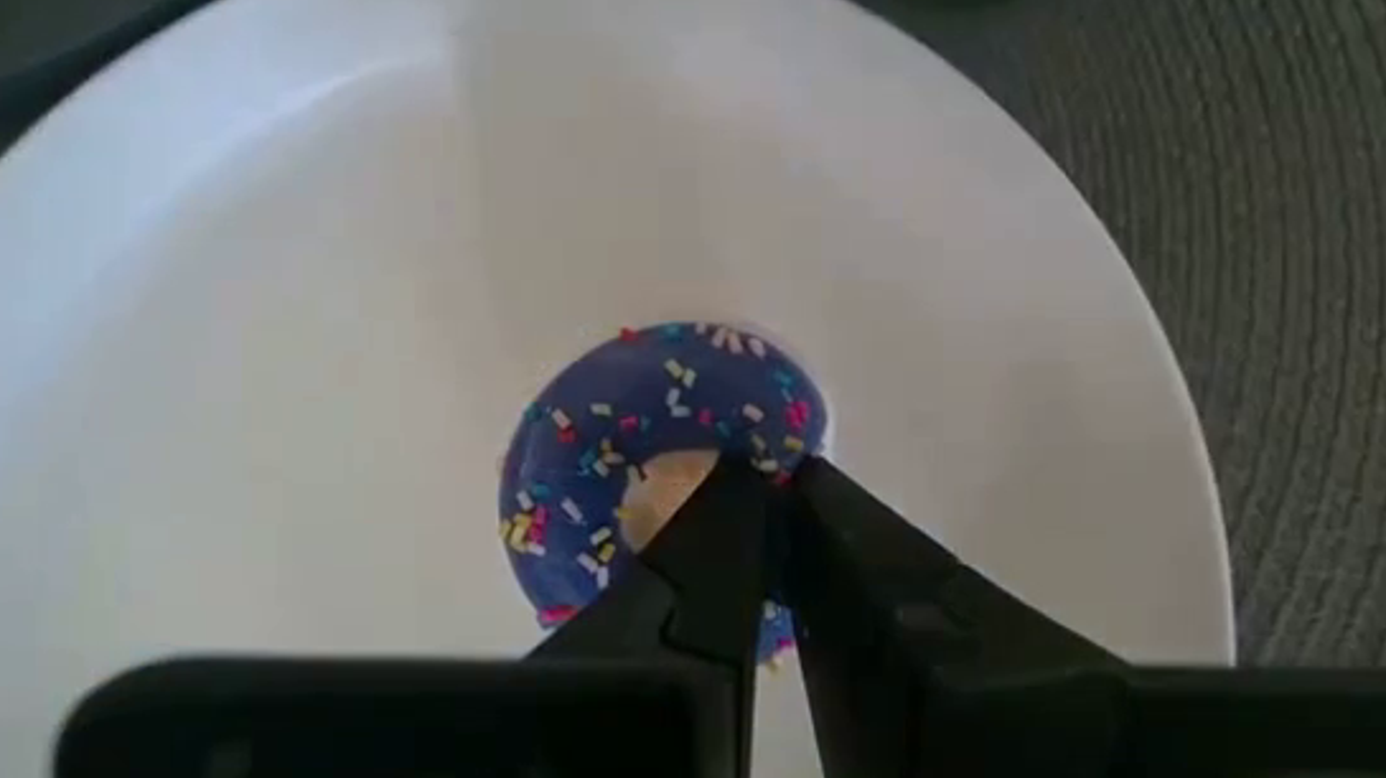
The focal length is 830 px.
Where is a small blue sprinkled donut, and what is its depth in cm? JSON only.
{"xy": [649, 461], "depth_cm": 10.9}
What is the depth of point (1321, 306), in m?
0.139
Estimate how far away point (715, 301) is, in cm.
13.9
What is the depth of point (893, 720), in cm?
6.9
